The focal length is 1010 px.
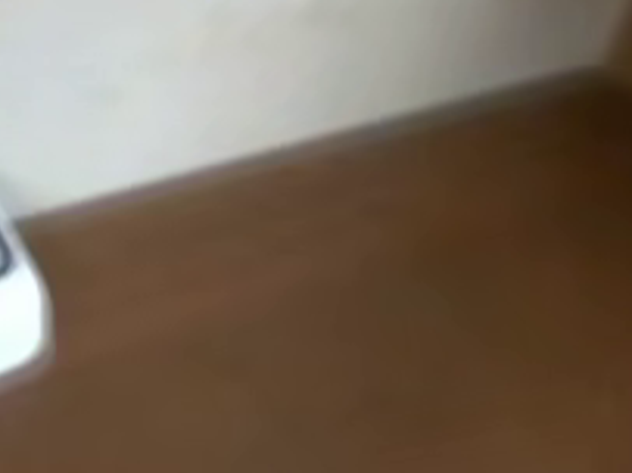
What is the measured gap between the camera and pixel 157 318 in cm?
71.6

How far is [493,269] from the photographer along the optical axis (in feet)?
2.788

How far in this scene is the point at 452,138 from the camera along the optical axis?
99.7 centimetres

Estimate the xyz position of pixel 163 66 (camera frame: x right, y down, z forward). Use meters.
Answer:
(-0.117, -0.129, 0.751)

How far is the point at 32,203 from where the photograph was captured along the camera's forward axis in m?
0.752

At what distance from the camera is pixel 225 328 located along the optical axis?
2.385ft

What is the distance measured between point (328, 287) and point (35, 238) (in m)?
0.226

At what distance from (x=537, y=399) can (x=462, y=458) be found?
0.090 m

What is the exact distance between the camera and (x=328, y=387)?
0.705 meters

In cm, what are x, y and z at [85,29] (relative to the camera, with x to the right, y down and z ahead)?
(-16.2, -14.4, 68.4)

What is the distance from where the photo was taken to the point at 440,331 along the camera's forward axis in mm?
777

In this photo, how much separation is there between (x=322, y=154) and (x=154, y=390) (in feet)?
1.097

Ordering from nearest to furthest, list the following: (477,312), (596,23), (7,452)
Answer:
(7,452) → (477,312) → (596,23)

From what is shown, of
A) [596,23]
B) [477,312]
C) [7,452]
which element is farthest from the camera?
[596,23]

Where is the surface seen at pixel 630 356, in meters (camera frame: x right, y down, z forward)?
(0.230, 0.087, 0.805)

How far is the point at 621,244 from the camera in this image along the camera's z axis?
92.0 centimetres

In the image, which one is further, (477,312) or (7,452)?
(477,312)

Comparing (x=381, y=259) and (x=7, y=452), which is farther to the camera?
(x=381, y=259)

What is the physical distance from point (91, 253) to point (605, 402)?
38.3 centimetres

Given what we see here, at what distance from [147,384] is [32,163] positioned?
18.9 centimetres

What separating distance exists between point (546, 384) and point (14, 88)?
430mm

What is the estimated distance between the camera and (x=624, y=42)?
117.3 cm
